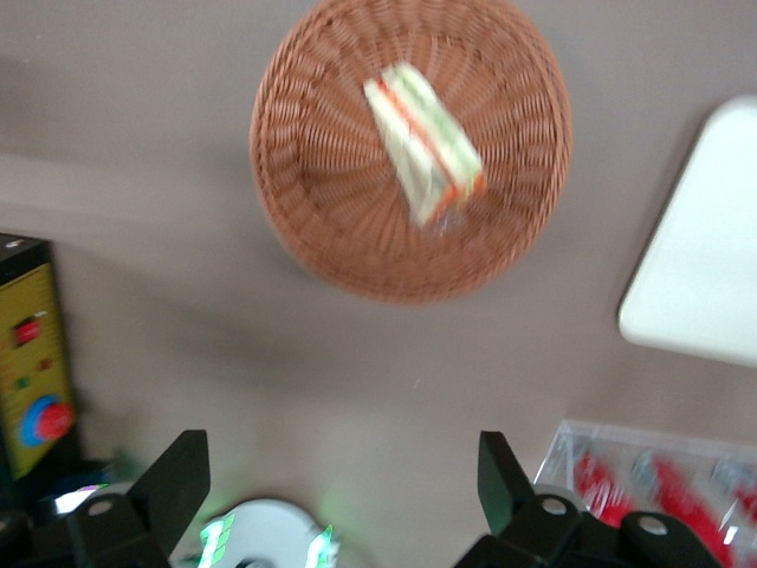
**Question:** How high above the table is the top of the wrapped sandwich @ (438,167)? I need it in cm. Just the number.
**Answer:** 13.0

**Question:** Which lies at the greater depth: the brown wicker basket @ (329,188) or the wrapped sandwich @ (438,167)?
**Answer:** brown wicker basket

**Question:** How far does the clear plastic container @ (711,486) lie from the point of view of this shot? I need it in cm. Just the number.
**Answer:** 64.1

